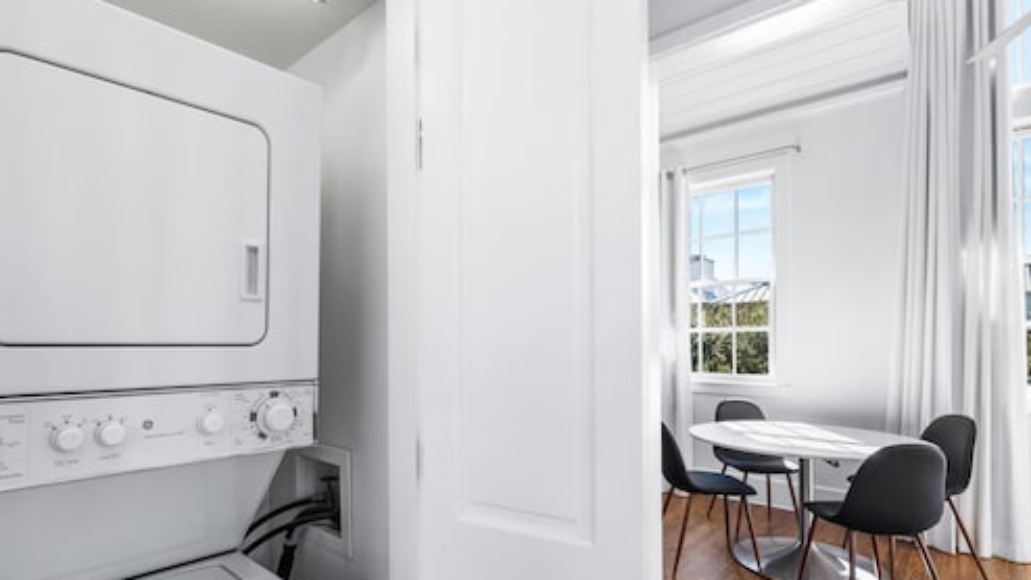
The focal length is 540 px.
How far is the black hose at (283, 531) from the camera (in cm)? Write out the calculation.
Edge pixels: (242, 548), (336, 513)
Physical size ~ 28.8 cm
Apparent size = sqrt((336 - 242)**2 + (548 - 513)**2) = 100 px
Distance = focal length * physical size / apparent size = 540 * 28.8 / 100 = 155.5 cm
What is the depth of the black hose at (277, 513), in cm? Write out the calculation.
Edge pixels: (245, 531), (326, 496)
Physical size ~ 25.0 cm
Apparent size = sqrt((326 - 245)**2 + (531 - 496)**2) = 88 px
Distance = focal length * physical size / apparent size = 540 * 25.0 / 88 = 153.4 cm
